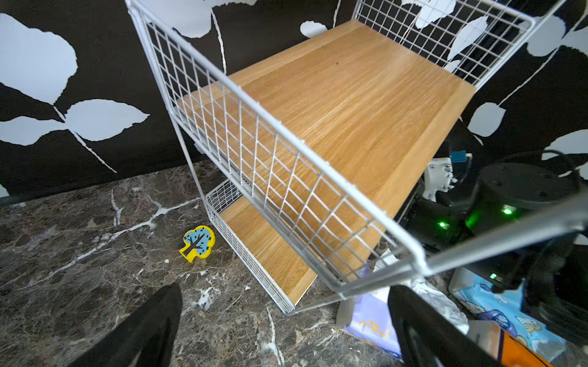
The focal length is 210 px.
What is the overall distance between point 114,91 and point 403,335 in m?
0.415

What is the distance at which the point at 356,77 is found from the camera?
8.98 inches

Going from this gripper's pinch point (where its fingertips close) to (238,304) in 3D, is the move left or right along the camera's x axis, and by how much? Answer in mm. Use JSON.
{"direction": "left", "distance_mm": 78}

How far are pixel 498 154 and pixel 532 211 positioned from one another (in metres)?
0.582

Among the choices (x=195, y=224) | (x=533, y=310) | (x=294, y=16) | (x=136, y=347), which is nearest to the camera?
(x=136, y=347)

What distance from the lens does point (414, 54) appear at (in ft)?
0.906

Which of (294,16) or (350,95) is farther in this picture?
(294,16)

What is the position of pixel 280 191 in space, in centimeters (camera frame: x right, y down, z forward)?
(-0.6, 0.9, 14.4)

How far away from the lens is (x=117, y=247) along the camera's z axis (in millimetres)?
330

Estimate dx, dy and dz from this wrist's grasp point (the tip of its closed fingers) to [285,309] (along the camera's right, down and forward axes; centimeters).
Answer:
(-0.4, 13.5, 21.6)

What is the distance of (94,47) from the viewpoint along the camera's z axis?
10.06 inches

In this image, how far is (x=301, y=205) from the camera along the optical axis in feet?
0.460

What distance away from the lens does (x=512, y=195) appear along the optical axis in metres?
0.178

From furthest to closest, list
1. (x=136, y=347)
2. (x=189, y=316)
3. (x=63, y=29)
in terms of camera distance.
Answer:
(x=189, y=316), (x=63, y=29), (x=136, y=347)

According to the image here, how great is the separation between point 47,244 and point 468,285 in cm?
68.3

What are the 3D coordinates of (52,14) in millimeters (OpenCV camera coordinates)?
(-254, -165, 220)

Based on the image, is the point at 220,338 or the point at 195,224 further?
the point at 195,224

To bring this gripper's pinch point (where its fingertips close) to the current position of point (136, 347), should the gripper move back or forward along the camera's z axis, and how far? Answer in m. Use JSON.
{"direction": "back", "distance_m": 0.027}

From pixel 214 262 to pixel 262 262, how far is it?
0.262 feet

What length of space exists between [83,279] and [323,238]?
1.248 feet

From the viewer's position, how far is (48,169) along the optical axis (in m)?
0.351

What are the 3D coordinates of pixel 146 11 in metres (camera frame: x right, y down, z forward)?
(-0.078, -0.085, 0.112)

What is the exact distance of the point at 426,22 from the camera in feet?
1.380

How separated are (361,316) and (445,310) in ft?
0.421

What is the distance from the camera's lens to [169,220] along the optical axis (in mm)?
365

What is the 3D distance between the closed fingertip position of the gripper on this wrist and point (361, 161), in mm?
113

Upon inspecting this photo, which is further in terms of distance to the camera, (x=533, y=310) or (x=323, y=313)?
(x=323, y=313)
